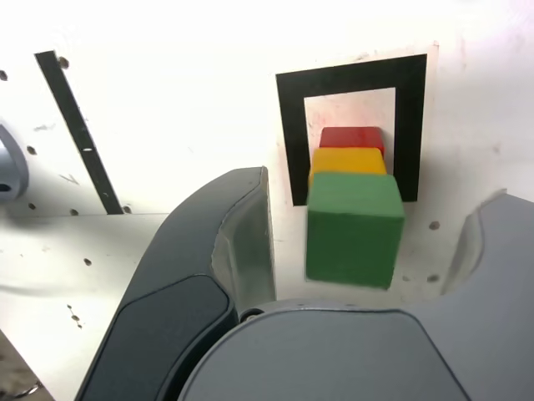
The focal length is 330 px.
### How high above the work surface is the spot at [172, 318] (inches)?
7.7 inches

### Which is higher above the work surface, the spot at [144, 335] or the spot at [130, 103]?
the spot at [144, 335]

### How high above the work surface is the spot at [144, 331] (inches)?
7.9 inches

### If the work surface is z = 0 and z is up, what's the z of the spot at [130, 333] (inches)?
7.9 inches

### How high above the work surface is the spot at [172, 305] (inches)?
7.6 inches

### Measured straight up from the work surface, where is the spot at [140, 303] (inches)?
7.6 inches

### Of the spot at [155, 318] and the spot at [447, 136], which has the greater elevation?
the spot at [155, 318]

